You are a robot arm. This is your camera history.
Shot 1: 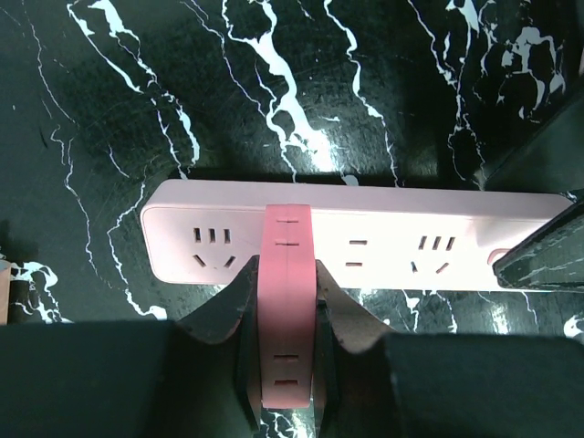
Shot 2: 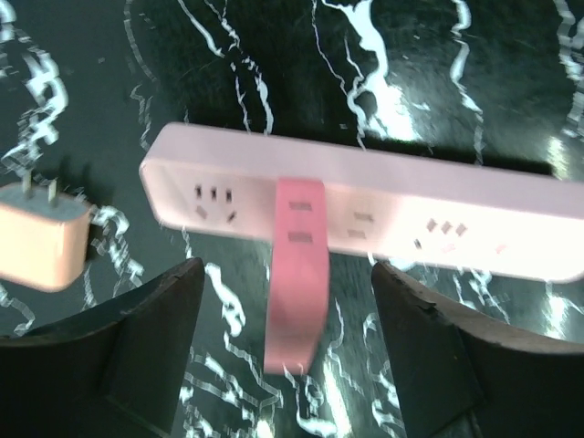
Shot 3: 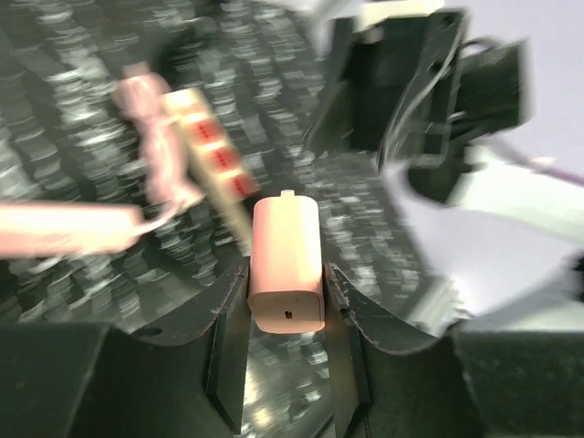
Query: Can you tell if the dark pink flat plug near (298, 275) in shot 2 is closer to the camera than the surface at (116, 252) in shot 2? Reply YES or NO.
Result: YES
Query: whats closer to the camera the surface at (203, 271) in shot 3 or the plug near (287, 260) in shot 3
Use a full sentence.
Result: Between the surface at (203, 271) in shot 3 and the plug near (287, 260) in shot 3, the lens is nearest to the plug near (287, 260) in shot 3.
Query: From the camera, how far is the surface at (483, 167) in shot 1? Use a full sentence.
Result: The surface at (483, 167) in shot 1 sits 0.202 metres from the camera.
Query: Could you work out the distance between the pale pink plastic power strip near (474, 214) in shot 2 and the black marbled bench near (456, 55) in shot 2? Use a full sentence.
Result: A straight line from the pale pink plastic power strip near (474, 214) in shot 2 to the black marbled bench near (456, 55) in shot 2 would be 0.071 metres long.
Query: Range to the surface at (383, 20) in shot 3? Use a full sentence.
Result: The camera sees the surface at (383, 20) in shot 3 at a depth of 0.265 metres.
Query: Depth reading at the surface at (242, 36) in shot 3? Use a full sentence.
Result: The surface at (242, 36) in shot 3 is at a depth of 0.660 metres.
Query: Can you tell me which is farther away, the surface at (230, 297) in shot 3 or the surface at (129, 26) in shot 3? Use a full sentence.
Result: For the surface at (230, 297) in shot 3 versus the surface at (129, 26) in shot 3, the deeper object is the surface at (129, 26) in shot 3.
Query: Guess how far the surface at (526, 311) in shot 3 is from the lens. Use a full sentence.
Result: Looking through the camera, the surface at (526, 311) in shot 3 is about 0.469 metres away.
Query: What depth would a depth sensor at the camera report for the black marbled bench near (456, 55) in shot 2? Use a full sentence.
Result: The camera sees the black marbled bench near (456, 55) in shot 2 at a depth of 0.153 metres.
